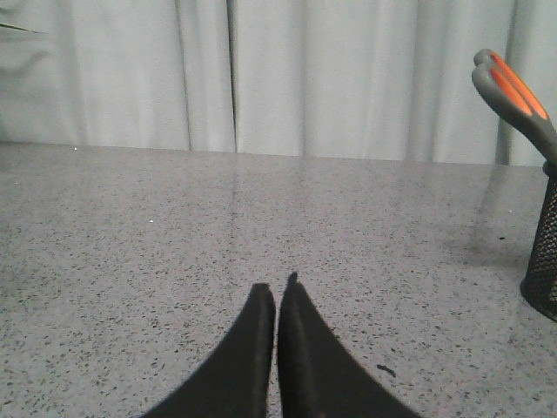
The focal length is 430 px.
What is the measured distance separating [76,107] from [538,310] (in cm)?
64.4

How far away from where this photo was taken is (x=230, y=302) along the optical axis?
29.2cm

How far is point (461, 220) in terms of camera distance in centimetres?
44.1

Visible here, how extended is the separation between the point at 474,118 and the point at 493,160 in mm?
77

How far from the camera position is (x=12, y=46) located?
0.622 meters

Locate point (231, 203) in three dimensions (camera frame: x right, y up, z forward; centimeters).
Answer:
(-5.1, -1.3, 46.6)

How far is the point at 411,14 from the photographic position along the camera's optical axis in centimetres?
58.7

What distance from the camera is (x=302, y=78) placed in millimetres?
637

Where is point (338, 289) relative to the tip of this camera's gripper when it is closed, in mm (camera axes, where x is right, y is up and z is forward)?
(43, -38, 195)

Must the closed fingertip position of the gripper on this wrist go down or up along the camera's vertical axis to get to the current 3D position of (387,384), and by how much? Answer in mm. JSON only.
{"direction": "down", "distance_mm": 69}

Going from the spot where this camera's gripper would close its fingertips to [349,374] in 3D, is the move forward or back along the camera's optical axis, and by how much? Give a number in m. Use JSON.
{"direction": "back", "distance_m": 0.043}

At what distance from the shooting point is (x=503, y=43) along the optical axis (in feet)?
2.043

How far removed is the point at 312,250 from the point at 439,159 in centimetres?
37.9

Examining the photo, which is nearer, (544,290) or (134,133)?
(544,290)

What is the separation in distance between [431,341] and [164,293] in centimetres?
17.7

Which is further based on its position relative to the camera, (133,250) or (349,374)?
(133,250)

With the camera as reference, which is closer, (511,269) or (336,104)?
(511,269)

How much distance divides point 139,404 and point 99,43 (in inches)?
22.20

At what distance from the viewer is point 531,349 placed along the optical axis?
0.258 meters

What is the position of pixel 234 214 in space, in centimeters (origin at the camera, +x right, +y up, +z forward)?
(-4.5, -2.3, 43.5)

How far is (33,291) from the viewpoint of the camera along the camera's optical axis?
0.298 meters

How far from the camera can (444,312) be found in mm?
290

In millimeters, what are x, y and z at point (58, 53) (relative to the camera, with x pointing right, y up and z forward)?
(-319, 200, 627)

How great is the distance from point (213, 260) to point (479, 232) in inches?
10.05

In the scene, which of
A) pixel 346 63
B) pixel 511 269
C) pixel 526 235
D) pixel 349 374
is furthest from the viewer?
pixel 346 63

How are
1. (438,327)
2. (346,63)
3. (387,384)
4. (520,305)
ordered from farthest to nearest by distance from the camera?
(346,63) → (520,305) → (438,327) → (387,384)

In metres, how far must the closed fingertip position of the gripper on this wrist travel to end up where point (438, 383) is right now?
0.158
